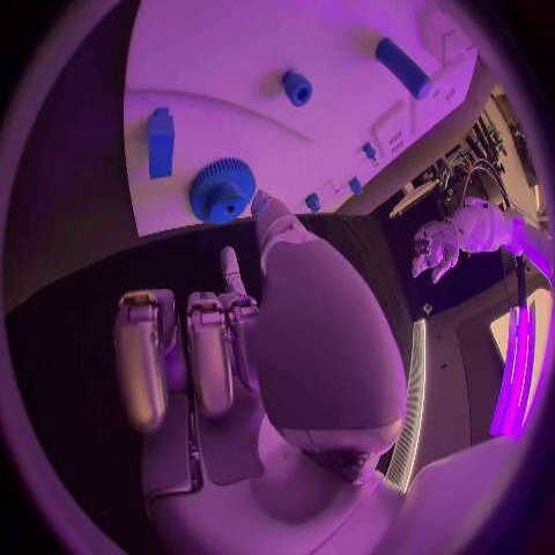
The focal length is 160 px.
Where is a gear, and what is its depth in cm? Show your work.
Position in the image: (222, 191)
Edge pixels: (222, 160), (222, 223)
Span in pixels = 223 − 160 = 63 px
Physical span ≈ 4.5 cm
Depth = focal length × physical span ÷ span in pixels = 160 × 4.5 ÷ 63 = 11.4 cm
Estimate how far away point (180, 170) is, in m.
0.09
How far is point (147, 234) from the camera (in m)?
0.12
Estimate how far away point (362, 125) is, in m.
0.12
